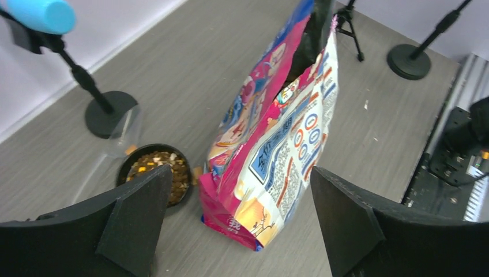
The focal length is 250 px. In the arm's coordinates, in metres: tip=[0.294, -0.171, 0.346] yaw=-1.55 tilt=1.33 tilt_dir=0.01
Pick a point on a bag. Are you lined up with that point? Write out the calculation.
Bag: at (265, 150)
Where the gripper would land, going straight down: (236, 198)
Offset right in the image: about 0.028 m
Offset up in the image: about 0.048 m
Image right, in the arm's axes = (cos(yaw), sin(yaw)) = (cos(-1.55), sin(-1.55)) = (0.021, -1.000)
Image up, in the arm's axes = (-sin(yaw), cos(yaw)) = (1.000, 0.021)
Move = offset right * image right + offset up * image up = 0.028 * (0.021, -1.000) + 0.048 * (1.000, 0.021) = (0.049, -0.027) m
New position = tip + move = (0.294, -0.171) + (0.049, -0.027) = (0.343, -0.198) m
Distance to move = sqrt(0.049^2 + (-0.027)^2) = 0.056 m
Lined up (within 0.02 m)? 0.056 >= 0.02, so no
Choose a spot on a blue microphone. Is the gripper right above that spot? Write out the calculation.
Blue microphone: at (46, 15)
Where the gripper would land, going straight down: (236, 198)
Offset right in the image: about -0.200 m
Offset up in the image: about 0.178 m
Image right, in the arm's axes = (cos(yaw), sin(yaw)) = (cos(-1.55), sin(-1.55)) = (0.021, -1.000)
Image up, in the arm's axes = (-sin(yaw), cos(yaw)) = (1.000, 0.021)
Move = offset right * image right + offset up * image up = -0.200 * (0.021, -1.000) + 0.178 * (1.000, 0.021) = (0.174, 0.204) m
New position = tip + move = (0.294, -0.171) + (0.174, 0.204) = (0.468, 0.033) m
Distance to move = sqrt(0.174^2 + 0.204^2) = 0.268 m
Lined up (within 0.02 m)? 0.268 >= 0.02, so no
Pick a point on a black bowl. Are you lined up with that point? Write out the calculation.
Black bowl: at (160, 147)
Where the gripper would land, going straight down: (236, 198)
Offset right in the image: about -0.137 m
Offset up in the image: about 0.139 m
Image right, in the arm's axes = (cos(yaw), sin(yaw)) = (cos(-1.55), sin(-1.55)) = (0.021, -1.000)
Image up, in the arm's axes = (-sin(yaw), cos(yaw)) = (1.000, 0.021)
Move = offset right * image right + offset up * image up = -0.137 * (0.021, -1.000) + 0.139 * (1.000, 0.021) = (0.136, 0.140) m
New position = tip + move = (0.294, -0.171) + (0.136, 0.140) = (0.430, -0.031) m
Distance to move = sqrt(0.136^2 + 0.140^2) = 0.195 m
Lined up (within 0.02 m)? 0.195 >= 0.02, so no
